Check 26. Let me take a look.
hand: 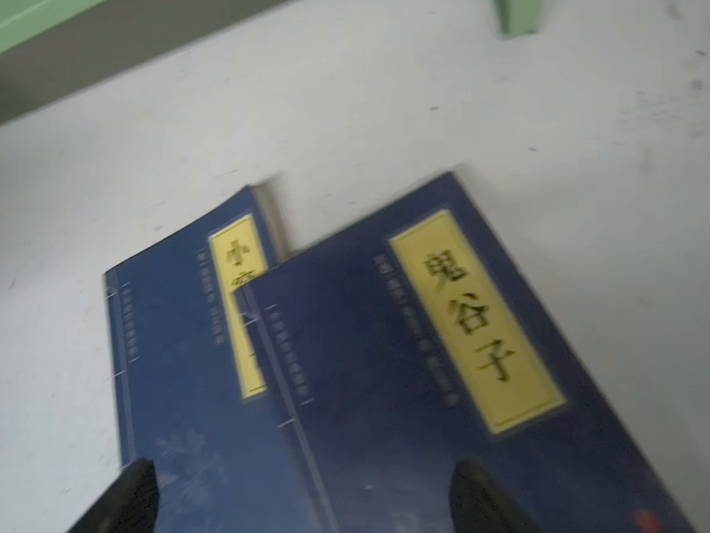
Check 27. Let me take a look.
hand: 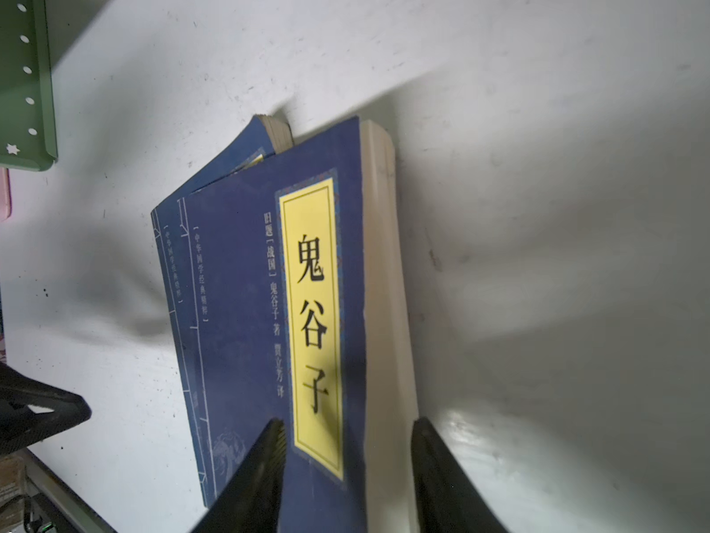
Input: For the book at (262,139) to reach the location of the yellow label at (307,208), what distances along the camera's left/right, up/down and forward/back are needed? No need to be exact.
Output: 2 cm right, 3 cm down and 2 cm back.
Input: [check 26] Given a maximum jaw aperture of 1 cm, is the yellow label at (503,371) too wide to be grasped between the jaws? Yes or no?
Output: Yes.
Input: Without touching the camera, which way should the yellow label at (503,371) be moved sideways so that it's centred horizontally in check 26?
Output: Left.
